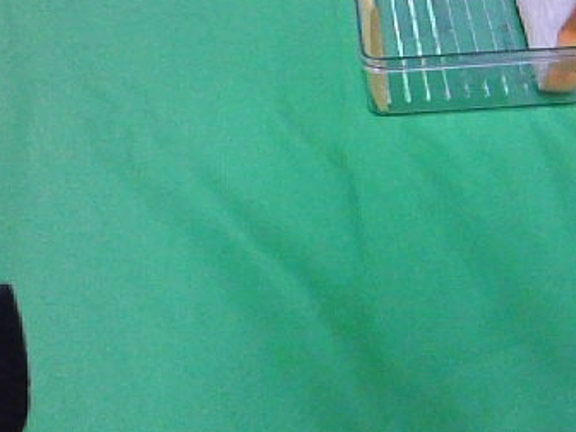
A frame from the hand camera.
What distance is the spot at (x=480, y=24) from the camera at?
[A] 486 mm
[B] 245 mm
[A]
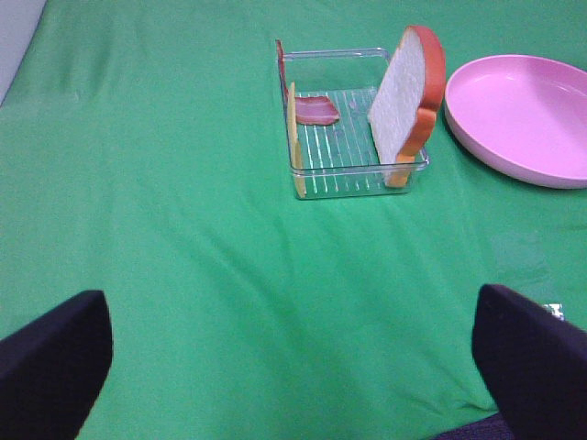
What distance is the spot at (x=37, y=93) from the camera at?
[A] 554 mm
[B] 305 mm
[A]
